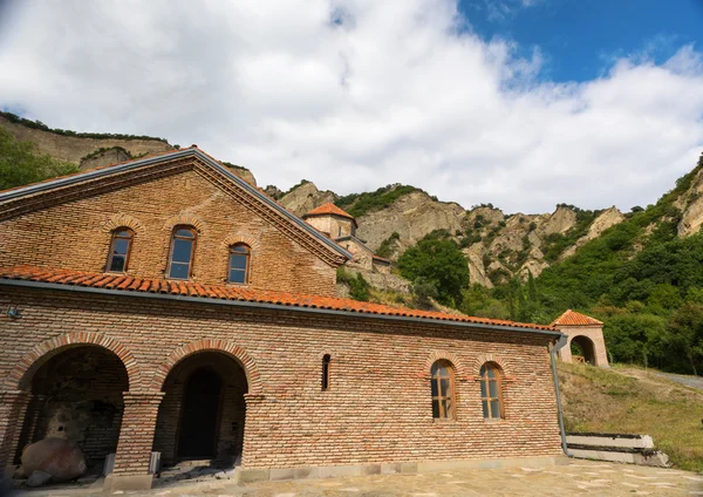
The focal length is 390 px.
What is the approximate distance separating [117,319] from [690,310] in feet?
137

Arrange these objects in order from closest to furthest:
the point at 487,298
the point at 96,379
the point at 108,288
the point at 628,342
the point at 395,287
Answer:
1. the point at 108,288
2. the point at 96,379
3. the point at 628,342
4. the point at 395,287
5. the point at 487,298

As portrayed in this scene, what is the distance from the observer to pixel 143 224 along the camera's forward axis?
38.2 ft

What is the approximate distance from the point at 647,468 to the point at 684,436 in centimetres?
495

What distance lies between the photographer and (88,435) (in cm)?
981

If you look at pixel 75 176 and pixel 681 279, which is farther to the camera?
pixel 681 279

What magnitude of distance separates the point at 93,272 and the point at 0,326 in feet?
10.5

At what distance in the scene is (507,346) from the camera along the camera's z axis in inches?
458

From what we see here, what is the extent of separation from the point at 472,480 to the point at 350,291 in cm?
3179

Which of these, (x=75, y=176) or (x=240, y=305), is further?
(x=75, y=176)

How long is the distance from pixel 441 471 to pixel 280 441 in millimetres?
4158

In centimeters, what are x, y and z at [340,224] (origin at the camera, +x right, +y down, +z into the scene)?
(-148, -320, 5212)

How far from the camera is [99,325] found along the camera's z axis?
8195 millimetres

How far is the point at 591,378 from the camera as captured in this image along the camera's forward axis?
924 inches

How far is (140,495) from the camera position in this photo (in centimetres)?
721

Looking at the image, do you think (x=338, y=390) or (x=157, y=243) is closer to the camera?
(x=338, y=390)

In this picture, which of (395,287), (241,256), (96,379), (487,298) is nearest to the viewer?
(96,379)

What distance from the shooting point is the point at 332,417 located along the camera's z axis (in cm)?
922

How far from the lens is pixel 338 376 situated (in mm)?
9594

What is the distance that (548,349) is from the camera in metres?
12.3

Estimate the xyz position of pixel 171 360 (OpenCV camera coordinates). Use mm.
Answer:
(-3882, 2415, 8453)

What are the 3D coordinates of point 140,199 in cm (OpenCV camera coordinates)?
(-644, -148, 1192)

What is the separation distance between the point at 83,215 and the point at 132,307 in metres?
4.63
